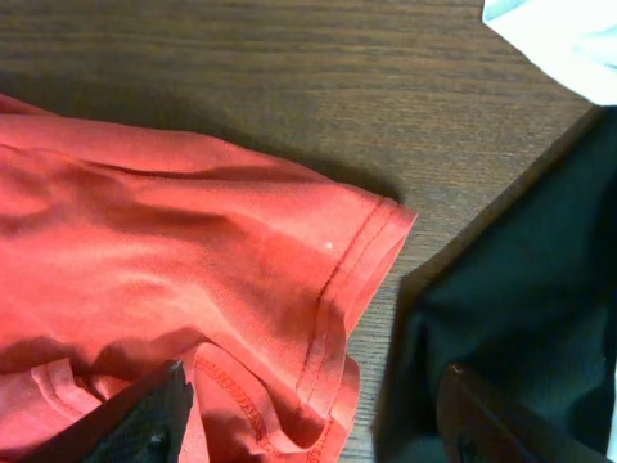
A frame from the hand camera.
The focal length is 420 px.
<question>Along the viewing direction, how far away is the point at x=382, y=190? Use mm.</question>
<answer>Looks like 169 millimetres.</answer>
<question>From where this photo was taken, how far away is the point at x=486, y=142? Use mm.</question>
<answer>163 millimetres or so.</answer>
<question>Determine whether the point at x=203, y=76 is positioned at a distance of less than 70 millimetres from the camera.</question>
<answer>No.</answer>
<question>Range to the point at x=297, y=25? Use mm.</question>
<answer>Somewhere near 164 millimetres.</answer>
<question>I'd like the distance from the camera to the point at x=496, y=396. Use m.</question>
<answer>0.073 metres.</answer>
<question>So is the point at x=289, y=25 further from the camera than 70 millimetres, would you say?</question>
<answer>Yes.</answer>
